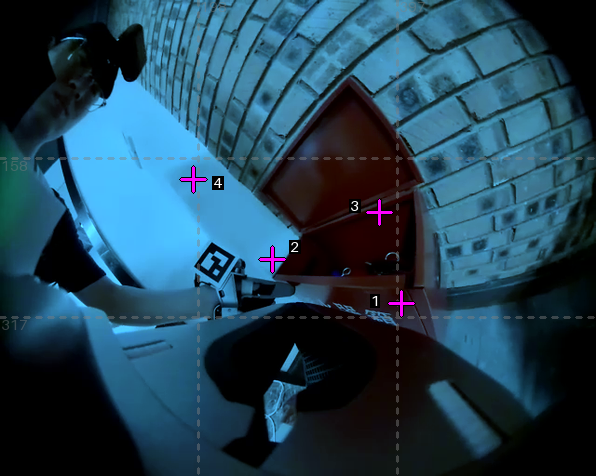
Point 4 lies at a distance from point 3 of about 550 mm.
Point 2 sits 480 mm from the camera.
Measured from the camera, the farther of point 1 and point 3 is point 3.
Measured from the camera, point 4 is 391 mm away.
